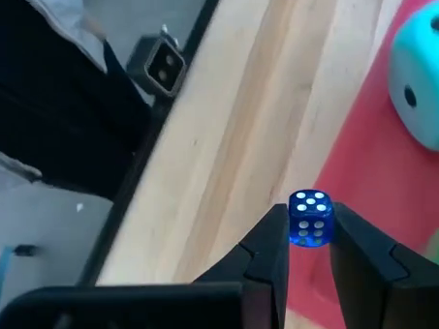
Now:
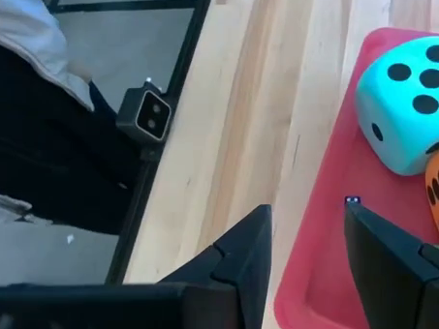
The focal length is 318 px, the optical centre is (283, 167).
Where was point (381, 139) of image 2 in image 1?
[413, 105]
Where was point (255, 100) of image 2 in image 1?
[275, 61]
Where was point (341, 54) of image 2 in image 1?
[374, 19]
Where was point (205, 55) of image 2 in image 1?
[227, 12]
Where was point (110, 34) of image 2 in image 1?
[138, 9]
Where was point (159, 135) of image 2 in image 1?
[169, 88]
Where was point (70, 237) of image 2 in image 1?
[79, 205]
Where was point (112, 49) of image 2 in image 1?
[138, 24]
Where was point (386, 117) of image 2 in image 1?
[423, 75]
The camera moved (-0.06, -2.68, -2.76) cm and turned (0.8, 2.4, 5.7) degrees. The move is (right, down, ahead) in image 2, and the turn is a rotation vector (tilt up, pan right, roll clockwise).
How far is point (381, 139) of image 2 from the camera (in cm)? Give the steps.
Match in image 1: (413, 105)
Lens distortion: small
With the camera's turn undone = (413, 105) rotated by (-0.8, -2.4, -5.7) degrees = (391, 99)
Disparity in y = 99 - 139 = -40 px
Pixels from centre = 99 - 167 = -68 px
Depth = (focal length · move down - pixels from centre · move ahead) / disparity = (318 · (-2.68) - (-68) · (-2.76)) / (-40) = (-852.24 - 187.68) / (-40) = -1039.92 / (-40) = 26.0 cm
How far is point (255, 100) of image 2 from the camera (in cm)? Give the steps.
Match in image 1: (275, 61)
Lens distortion: small
With the camera's turn undone = (275, 61) rotated by (-0.8, -2.4, -5.7) degrees = (251, 68)
Disparity in y = 68 - 100 = -32 px
Pixels from centre = 68 - 167 = -99 px
Depth = (focal length · move down - pixels from centre · move ahead) / disparity = (318 · (-2.68) - (-99) · (-2.76)) / (-32) = (-852.24 - 273.24) / (-32) = -1125.48 / (-32) = 35.2 cm
